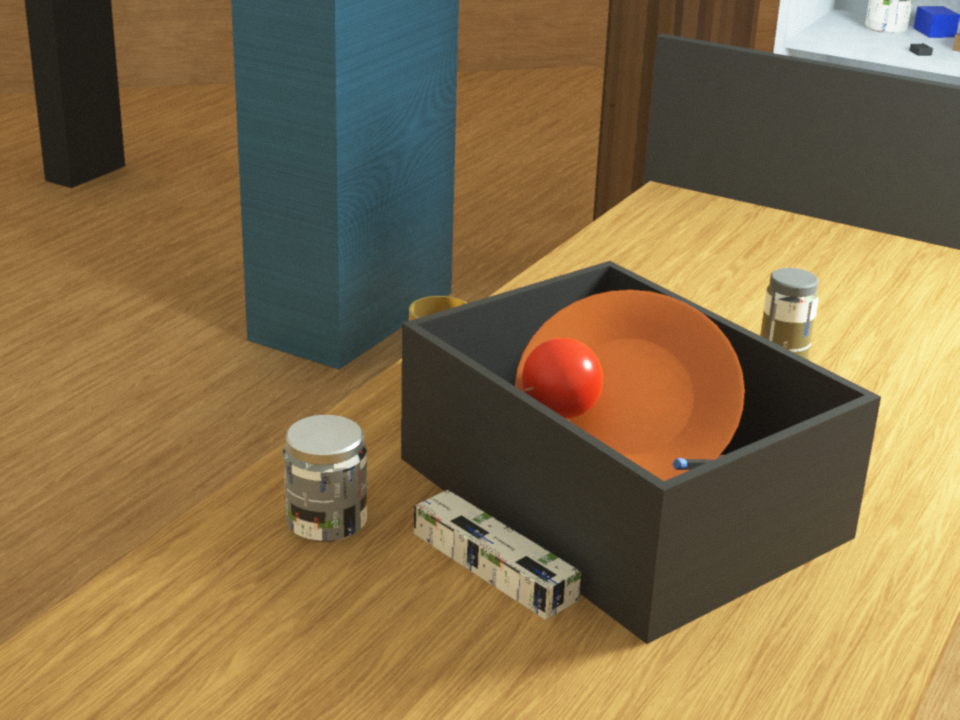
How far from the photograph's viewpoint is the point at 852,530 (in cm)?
149.7

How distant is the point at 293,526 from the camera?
1469 mm

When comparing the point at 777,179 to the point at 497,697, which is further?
the point at 777,179

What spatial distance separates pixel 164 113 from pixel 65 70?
2.445ft

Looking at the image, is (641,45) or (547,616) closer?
(547,616)

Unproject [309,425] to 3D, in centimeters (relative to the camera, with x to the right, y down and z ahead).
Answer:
(-17.3, 6.7, 146.4)

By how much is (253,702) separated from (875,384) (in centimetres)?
93.1

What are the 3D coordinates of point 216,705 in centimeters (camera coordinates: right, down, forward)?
(-22.8, 30.0, 124.8)

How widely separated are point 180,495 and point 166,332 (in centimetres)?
67.5

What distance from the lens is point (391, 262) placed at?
10.350ft

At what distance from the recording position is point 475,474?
1.50m

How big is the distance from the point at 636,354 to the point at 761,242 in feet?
2.49

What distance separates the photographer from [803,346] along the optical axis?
5.720 feet

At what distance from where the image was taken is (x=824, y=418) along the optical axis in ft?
4.54

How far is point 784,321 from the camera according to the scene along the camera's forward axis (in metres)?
1.73

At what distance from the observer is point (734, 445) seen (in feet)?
5.25

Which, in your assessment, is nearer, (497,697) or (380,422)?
(497,697)
